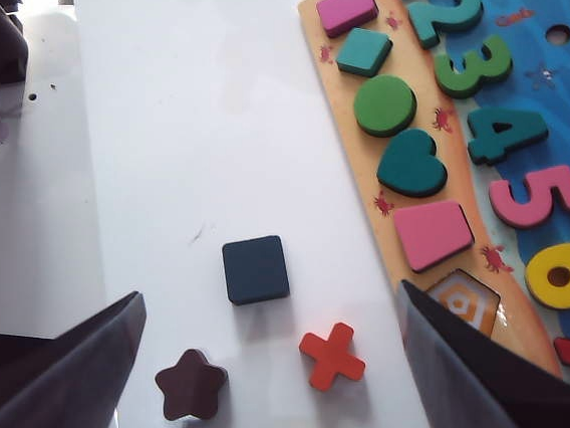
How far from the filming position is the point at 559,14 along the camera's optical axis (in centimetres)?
24.1

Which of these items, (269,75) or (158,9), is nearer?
(269,75)

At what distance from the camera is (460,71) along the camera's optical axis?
0.821ft

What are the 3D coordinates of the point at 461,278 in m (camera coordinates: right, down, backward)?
(0.090, 0.033, -0.232)

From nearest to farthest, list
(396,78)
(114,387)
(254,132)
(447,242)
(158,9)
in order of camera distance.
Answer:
(114,387), (447,242), (396,78), (254,132), (158,9)

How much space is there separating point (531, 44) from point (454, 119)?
2.19 inches

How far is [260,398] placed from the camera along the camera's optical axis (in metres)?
0.232

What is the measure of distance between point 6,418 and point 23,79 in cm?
34.3

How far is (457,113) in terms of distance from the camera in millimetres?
247

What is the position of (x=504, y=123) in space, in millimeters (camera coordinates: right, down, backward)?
(111, -46, -231)

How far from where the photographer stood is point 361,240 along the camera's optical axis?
0.252 m

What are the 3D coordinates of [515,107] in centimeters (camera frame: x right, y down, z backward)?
(12.0, -5.6, -23.7)

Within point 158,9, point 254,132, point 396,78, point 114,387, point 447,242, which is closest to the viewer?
point 114,387

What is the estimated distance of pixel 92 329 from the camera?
95 millimetres

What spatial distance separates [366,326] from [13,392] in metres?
0.189

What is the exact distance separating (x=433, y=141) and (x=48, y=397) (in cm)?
21.6

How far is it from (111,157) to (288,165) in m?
0.109

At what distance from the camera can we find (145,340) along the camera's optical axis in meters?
0.245

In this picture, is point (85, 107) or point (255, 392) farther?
point (85, 107)

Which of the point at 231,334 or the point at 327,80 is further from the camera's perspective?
the point at 327,80

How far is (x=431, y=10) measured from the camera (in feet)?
0.852

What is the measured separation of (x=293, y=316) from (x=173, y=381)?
6.8cm

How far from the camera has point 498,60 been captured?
0.239 m
